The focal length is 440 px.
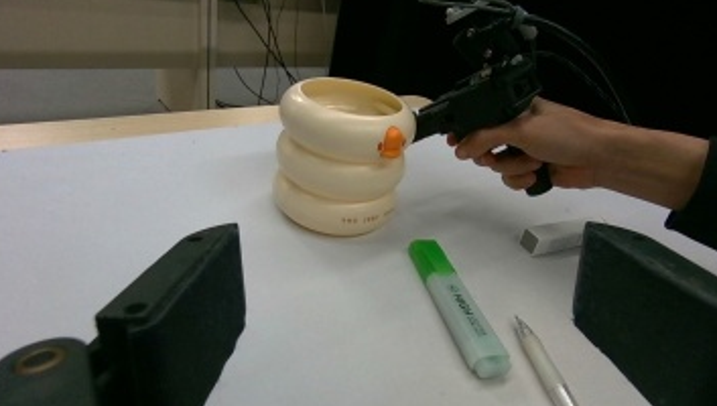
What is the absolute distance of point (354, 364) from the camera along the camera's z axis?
9.71 inches

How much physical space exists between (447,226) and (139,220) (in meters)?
0.249

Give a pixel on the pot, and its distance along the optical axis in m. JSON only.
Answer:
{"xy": [340, 155], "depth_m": 0.304}

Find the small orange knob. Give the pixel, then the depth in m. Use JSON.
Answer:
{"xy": [388, 143], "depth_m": 0.304}

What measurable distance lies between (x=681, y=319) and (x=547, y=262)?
0.323m

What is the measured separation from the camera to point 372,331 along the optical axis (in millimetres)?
270

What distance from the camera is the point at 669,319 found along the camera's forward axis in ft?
0.241

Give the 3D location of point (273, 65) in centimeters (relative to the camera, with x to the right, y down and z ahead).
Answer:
(-34.4, -55.5, 181.7)

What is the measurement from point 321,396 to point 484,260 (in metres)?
0.188

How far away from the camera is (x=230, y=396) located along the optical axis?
217 millimetres

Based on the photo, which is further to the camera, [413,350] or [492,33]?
[492,33]

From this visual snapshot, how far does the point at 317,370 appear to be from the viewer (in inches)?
9.40

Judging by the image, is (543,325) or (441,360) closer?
(441,360)

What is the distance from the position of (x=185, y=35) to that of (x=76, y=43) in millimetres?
340

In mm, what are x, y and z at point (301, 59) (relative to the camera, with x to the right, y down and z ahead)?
(-237, -600, 1879)

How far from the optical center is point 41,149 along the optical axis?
0.378 meters

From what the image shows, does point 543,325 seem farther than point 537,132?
No

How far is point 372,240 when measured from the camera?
1.157 ft

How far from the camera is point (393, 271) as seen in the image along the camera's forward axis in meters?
0.326
